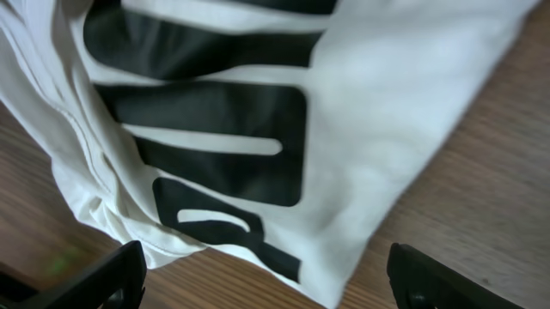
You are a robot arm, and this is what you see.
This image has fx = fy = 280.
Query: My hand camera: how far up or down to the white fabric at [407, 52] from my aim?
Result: Up: 6.1 centimetres
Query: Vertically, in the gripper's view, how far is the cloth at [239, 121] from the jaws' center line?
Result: Up: 2.3 centimetres
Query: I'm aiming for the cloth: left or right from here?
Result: Left
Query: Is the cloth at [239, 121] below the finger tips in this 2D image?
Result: No
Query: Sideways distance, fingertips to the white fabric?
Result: Right: 5.8 centimetres
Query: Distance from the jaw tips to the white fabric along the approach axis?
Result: Roughly 5.6 centimetres
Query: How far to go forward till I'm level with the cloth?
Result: Roughly 7.6 centimetres
